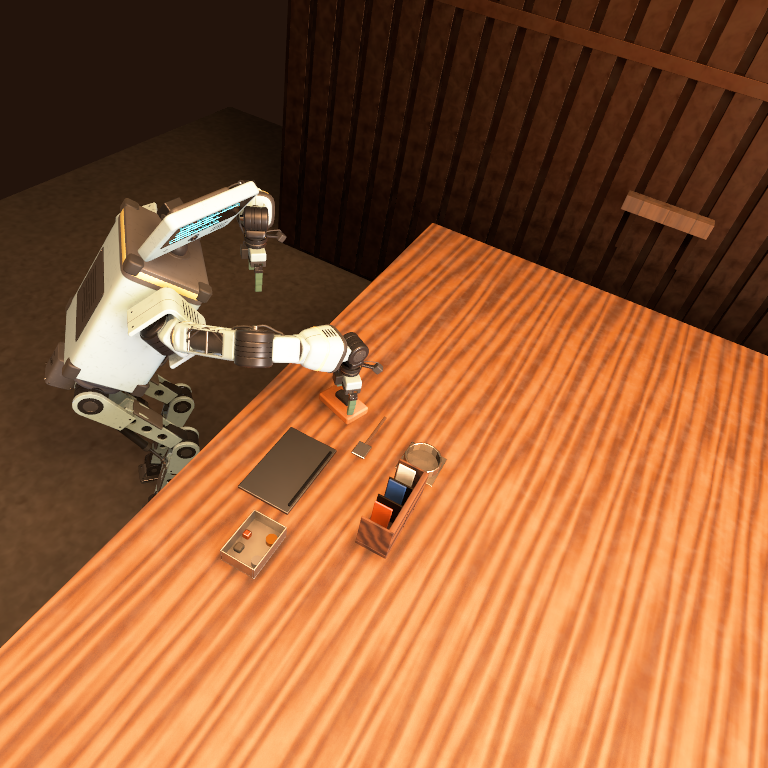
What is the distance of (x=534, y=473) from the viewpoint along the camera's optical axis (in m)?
1.84

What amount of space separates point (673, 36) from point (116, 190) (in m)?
3.51

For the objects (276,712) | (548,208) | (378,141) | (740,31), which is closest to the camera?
(276,712)

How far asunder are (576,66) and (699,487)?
1892 mm

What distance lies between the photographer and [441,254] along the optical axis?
8.724 ft

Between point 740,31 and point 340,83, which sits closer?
point 740,31

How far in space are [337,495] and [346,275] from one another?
8.143ft

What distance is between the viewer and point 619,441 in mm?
2001

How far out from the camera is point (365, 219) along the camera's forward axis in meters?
3.67

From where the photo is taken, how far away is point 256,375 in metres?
3.16

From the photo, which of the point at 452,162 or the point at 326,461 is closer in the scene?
the point at 326,461

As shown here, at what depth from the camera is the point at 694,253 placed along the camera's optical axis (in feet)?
9.48

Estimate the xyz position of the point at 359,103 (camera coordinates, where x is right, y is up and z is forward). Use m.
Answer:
(-0.132, 1.507, 3.262)

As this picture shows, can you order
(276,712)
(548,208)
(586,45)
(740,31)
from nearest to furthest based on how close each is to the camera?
1. (276,712)
2. (740,31)
3. (586,45)
4. (548,208)

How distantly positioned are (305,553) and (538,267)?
1756 mm

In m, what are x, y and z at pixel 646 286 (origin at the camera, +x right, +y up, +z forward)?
(1.335, 0.496, 3.087)

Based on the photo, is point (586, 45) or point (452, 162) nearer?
point (586, 45)

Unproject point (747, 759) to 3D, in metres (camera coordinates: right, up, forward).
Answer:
(0.806, -0.832, 1.346)

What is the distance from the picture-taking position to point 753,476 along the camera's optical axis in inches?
78.13

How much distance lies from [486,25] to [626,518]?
89.36 inches

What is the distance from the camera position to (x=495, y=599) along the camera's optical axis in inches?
60.01

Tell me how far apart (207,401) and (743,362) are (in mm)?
2379

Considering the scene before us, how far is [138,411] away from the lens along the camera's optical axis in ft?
6.70
